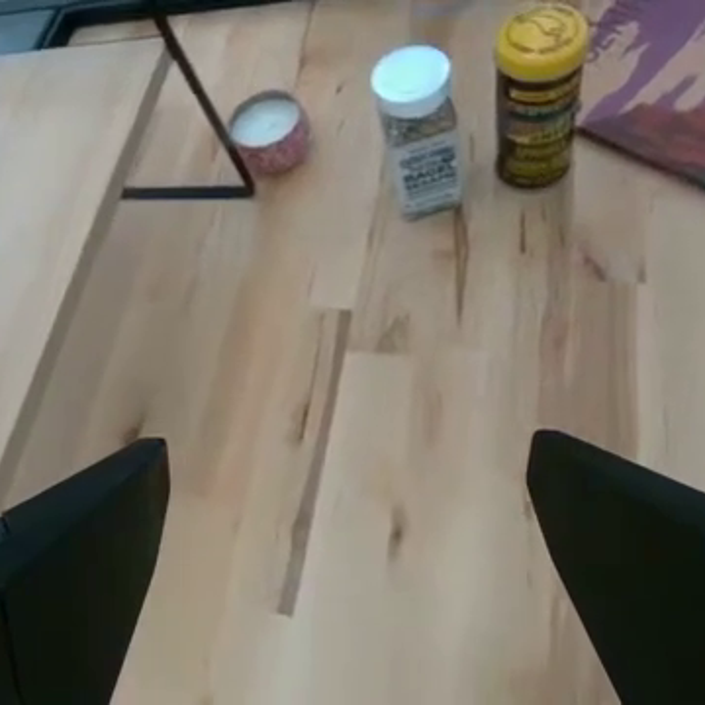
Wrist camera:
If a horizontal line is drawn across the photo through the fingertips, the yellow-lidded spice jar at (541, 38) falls above it.
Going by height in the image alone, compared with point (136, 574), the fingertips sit higher.
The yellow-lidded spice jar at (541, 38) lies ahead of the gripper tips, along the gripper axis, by 283 mm.
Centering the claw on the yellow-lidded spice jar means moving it 121 mm right and 102 mm up.
